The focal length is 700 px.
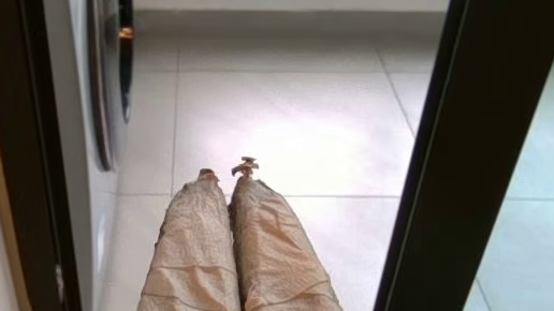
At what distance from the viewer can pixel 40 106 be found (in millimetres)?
529

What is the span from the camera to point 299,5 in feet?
6.405

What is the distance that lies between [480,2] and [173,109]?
46.48 inches

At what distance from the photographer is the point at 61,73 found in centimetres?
80.6

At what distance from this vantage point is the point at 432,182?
652mm

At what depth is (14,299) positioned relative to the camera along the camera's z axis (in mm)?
587

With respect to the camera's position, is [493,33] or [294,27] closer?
[493,33]

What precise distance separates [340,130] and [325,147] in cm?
7.7

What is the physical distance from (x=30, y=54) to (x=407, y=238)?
1.286 feet

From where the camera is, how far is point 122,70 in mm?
1215

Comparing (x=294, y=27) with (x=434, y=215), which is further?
(x=294, y=27)

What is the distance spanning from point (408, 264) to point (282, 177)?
0.832 m

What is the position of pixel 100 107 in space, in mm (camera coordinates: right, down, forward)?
(-237, -63, 923)

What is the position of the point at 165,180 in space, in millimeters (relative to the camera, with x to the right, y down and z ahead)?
(-239, 56, 1481)

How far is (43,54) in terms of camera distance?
1.714 ft

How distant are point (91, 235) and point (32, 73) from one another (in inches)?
19.42

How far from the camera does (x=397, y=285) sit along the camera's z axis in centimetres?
73.0

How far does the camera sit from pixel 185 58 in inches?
72.76

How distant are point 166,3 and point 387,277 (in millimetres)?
1327

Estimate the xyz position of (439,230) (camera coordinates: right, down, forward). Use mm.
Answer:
(151, 73, 686)

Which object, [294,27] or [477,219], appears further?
[294,27]
